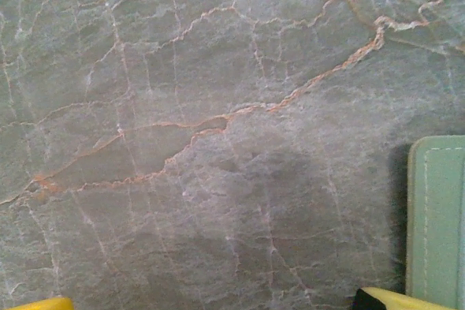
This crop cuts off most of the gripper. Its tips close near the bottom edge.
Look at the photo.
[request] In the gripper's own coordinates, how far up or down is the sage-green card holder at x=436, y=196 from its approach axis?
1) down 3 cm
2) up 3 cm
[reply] 2) up 3 cm
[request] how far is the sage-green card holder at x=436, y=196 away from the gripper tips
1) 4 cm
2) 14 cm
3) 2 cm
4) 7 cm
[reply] 4) 7 cm
